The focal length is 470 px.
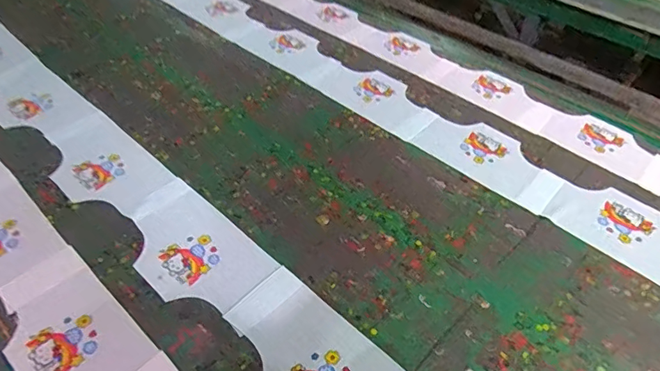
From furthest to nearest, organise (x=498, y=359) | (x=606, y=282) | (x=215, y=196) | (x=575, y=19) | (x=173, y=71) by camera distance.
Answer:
(x=575, y=19) → (x=173, y=71) → (x=215, y=196) → (x=606, y=282) → (x=498, y=359)

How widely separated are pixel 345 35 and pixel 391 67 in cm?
17.9

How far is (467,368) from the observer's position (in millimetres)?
594

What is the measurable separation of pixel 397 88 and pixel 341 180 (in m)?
0.30

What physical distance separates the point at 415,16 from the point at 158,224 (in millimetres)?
850

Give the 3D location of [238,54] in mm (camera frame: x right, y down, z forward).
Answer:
(-214, -307, 1092)

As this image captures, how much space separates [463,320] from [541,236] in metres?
0.21

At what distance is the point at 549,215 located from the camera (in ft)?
2.52

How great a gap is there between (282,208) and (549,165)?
19.31 inches

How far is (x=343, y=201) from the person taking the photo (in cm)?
77.8

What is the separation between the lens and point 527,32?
1.51 meters

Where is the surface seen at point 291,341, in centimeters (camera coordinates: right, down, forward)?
(-5.0, 20.4, 61.0)

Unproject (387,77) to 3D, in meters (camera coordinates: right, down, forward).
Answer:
(0.126, -0.239, 1.031)

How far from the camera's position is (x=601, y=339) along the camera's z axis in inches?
24.62

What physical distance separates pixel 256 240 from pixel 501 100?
60.3 centimetres

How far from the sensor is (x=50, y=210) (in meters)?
0.75

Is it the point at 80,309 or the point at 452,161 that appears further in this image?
the point at 452,161

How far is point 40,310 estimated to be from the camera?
625mm

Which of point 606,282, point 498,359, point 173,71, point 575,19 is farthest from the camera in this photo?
point 575,19

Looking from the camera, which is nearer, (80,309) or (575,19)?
(80,309)

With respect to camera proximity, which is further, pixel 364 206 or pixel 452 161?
pixel 452 161

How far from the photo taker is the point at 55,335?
608 millimetres

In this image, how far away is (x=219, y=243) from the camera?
0.72 metres
